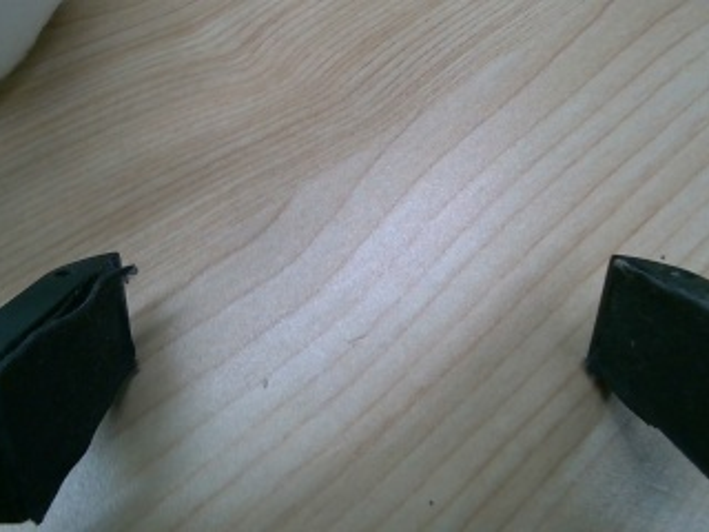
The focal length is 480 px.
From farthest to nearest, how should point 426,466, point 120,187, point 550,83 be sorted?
point 550,83 > point 120,187 > point 426,466

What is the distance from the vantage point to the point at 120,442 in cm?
8.4

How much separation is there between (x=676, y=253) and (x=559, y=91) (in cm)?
4.9

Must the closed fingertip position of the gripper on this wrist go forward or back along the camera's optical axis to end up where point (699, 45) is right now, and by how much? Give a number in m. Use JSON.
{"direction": "forward", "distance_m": 0.027}

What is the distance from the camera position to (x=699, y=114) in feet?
0.423

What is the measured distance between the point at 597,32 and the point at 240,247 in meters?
0.117

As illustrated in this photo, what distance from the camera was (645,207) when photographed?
0.115 m

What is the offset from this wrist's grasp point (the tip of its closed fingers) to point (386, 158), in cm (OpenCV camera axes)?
(0.8, -3.2, 0.3)

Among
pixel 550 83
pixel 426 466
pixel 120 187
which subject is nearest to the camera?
pixel 426 466

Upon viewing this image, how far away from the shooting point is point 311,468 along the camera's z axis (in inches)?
3.37

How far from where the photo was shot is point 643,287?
0.077m

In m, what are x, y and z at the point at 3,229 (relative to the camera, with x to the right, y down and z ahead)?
(-0.080, -0.008, 0.101)

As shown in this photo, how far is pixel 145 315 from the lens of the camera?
95 mm

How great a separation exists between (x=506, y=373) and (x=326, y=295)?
38 millimetres

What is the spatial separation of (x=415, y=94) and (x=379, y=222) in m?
0.040

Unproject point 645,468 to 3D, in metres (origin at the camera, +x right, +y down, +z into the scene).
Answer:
(0.052, 0.036, 0.091)

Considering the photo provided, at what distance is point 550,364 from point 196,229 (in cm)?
7.9

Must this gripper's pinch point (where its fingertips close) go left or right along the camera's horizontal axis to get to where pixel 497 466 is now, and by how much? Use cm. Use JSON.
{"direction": "right", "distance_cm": 2.6}

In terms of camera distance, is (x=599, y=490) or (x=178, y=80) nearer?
(x=599, y=490)

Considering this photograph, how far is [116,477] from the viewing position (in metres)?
0.082

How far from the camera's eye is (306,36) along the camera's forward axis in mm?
132

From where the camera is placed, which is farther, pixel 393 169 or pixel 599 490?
pixel 393 169

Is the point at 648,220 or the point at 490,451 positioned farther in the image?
the point at 648,220

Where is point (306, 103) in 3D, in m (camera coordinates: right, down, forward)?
(-0.012, -0.042, 0.122)

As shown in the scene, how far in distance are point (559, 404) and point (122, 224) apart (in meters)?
0.098

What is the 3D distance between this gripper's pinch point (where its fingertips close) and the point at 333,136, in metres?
0.039

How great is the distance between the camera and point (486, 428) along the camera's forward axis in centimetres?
9.1
